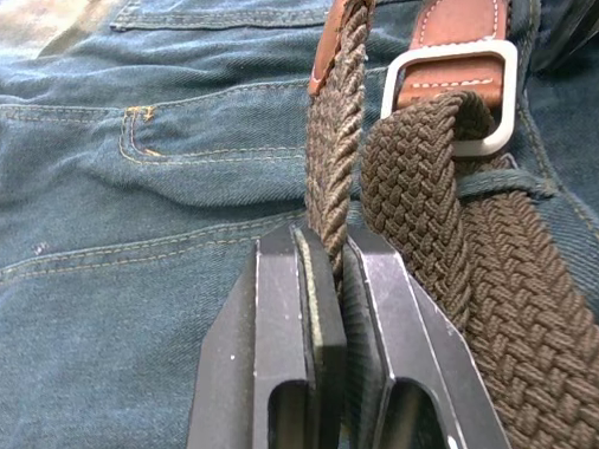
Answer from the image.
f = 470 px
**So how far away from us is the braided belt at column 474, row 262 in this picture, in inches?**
4.5 inches

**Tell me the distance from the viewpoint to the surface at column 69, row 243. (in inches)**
8.7 inches

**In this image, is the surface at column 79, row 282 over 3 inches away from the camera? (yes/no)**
yes

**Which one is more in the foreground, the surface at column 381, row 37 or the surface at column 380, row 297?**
the surface at column 380, row 297

